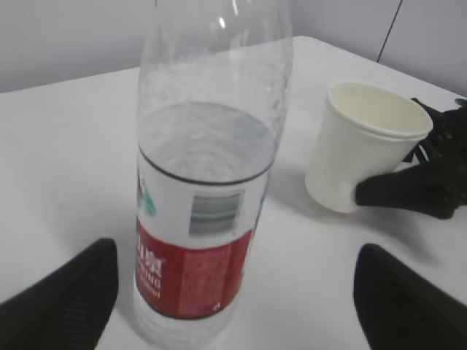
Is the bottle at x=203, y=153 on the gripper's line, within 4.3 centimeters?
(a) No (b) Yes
b
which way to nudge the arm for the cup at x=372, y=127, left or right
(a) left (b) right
b
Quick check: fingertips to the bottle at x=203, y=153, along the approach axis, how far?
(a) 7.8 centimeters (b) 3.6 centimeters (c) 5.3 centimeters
b
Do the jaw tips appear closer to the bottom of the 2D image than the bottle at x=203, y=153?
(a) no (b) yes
b
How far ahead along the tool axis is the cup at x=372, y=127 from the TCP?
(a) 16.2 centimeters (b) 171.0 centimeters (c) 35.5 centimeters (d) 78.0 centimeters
a
